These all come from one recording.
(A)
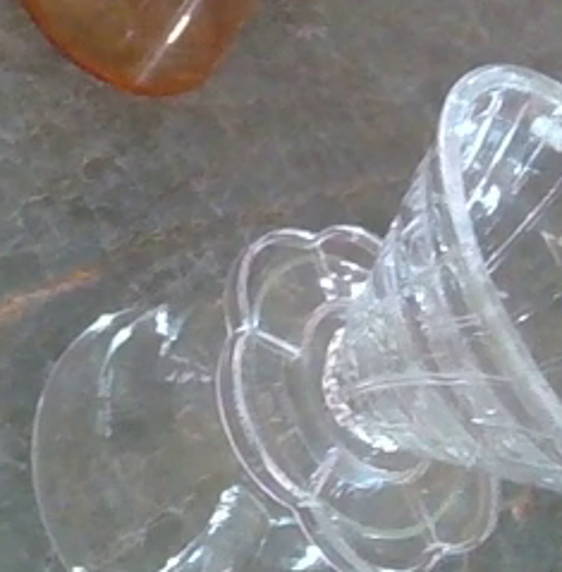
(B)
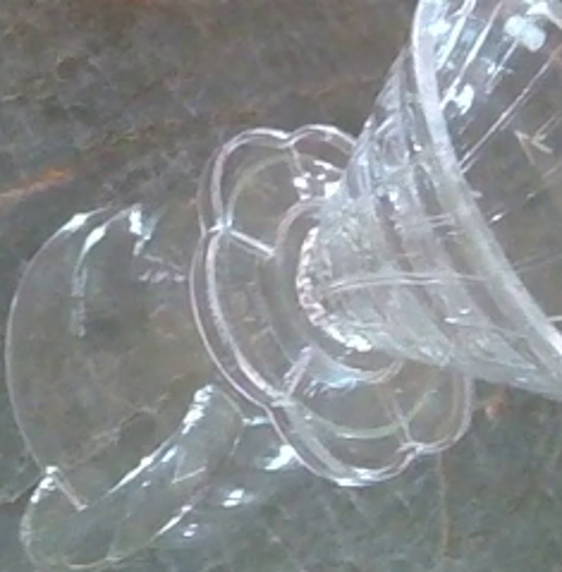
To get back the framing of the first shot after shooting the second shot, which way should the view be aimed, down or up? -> up
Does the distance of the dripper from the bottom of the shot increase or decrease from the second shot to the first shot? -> decrease
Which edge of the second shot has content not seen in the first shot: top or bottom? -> bottom
